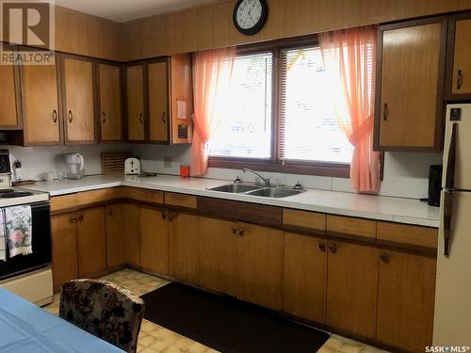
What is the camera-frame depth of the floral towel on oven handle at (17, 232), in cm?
284.7
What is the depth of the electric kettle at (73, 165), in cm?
384.2
